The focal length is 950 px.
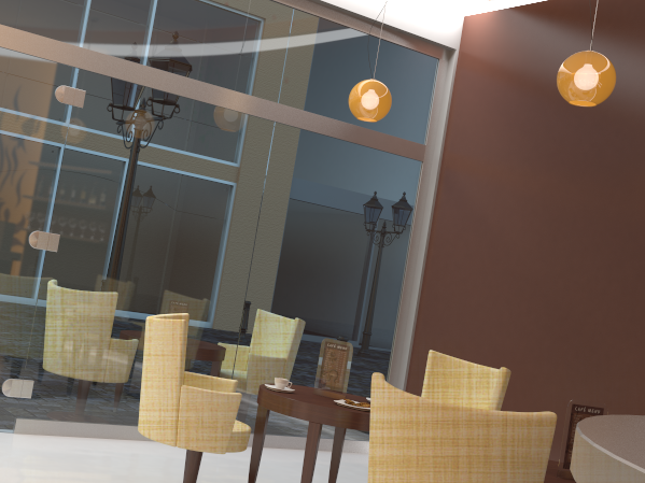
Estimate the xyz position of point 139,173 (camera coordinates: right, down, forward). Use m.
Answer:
(-1.30, -0.48, 6.67)

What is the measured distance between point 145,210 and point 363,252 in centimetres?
202

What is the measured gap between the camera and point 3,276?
20.1 feet

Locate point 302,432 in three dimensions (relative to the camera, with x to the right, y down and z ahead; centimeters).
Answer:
(-17, 153, 766)

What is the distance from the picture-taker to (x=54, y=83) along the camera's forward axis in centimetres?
626

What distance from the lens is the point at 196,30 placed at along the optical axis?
688 centimetres

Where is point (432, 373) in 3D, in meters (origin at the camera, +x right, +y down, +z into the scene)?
(0.71, 0.86, 6.33)

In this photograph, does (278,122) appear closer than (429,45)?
Yes

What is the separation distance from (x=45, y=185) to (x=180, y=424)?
2153 millimetres

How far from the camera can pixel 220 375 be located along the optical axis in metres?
7.18

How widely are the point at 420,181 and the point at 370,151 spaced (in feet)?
1.94

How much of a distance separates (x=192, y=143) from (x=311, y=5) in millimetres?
1524

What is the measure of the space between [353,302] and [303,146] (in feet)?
4.49

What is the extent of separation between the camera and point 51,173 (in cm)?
628

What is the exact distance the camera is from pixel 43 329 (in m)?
6.32

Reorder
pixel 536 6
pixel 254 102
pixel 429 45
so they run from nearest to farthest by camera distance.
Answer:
pixel 254 102 → pixel 536 6 → pixel 429 45

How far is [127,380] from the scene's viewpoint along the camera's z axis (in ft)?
22.1

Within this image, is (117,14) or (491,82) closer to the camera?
(117,14)

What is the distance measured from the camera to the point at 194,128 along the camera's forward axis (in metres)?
6.91

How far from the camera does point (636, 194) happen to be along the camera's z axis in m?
6.65

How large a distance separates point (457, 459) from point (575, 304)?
150 inches

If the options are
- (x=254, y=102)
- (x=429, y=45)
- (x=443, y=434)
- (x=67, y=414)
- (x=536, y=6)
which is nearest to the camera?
(x=443, y=434)

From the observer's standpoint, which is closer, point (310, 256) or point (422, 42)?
point (310, 256)
